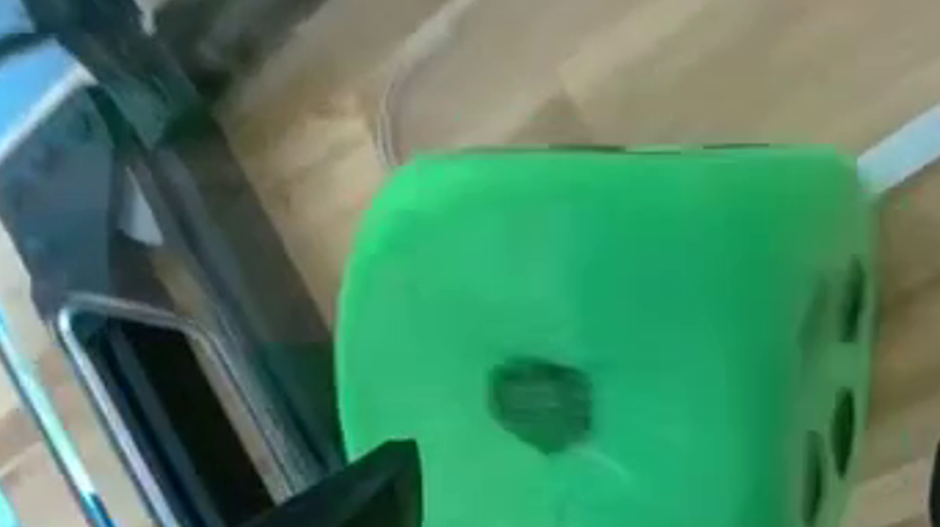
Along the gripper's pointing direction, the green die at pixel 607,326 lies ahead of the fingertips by 2.5 cm.
